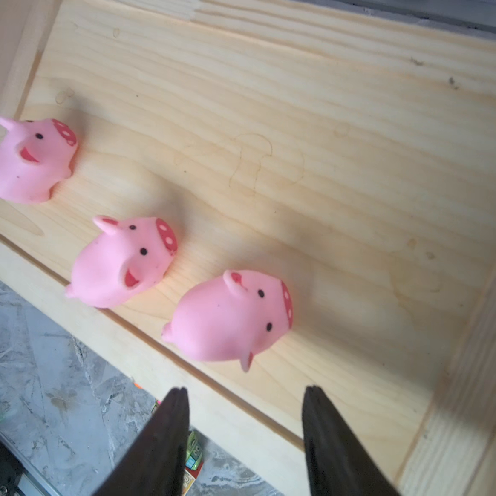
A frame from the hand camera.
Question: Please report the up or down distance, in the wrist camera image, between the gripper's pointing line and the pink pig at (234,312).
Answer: 0.021 metres up

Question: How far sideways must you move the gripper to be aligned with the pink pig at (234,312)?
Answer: 0.005 metres to the left

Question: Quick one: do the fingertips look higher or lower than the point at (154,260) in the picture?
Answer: lower

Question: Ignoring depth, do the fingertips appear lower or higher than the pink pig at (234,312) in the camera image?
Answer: lower

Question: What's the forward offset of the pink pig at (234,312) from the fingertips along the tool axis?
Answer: about 0.017 metres

